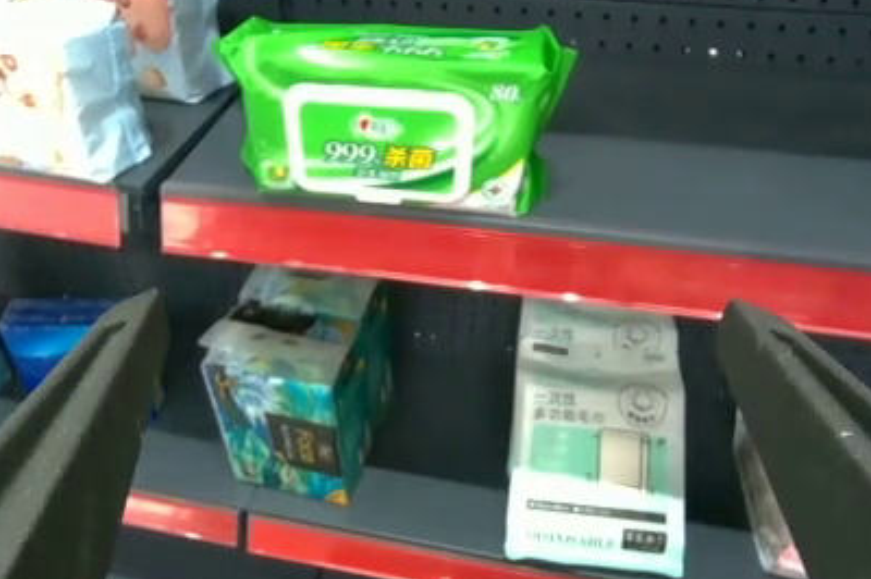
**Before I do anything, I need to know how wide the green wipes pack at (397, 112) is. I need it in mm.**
104 mm.

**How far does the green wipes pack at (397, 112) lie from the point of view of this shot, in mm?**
416 mm.

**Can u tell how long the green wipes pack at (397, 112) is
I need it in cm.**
17.7 cm.

